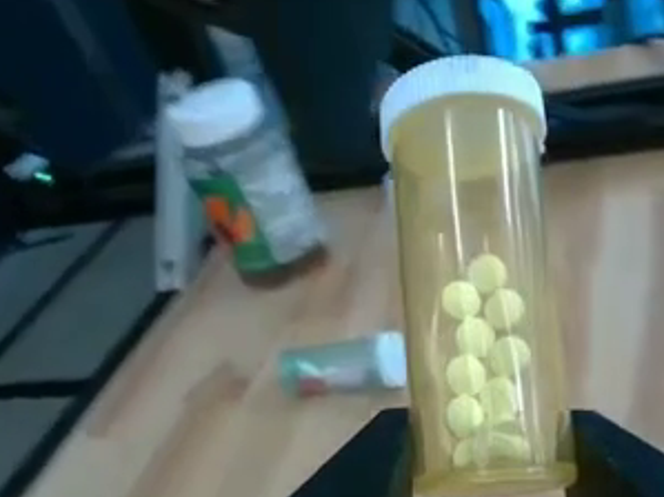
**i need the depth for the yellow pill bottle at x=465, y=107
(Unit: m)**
The camera is 0.103 meters from the yellow pill bottle at x=465, y=107.

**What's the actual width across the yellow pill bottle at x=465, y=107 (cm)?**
I'd say 2.1 centimeters.

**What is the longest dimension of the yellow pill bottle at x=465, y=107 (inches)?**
Approximately 2.4 inches.

